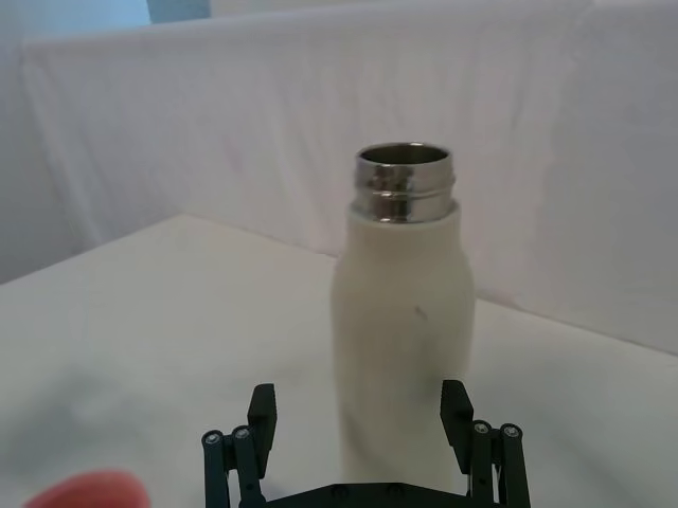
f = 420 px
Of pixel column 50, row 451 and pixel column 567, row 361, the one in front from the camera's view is pixel column 50, row 451.
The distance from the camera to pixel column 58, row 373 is 39.5 cm.
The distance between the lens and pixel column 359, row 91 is 43.6 cm.
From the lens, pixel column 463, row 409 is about 15.5 cm away.
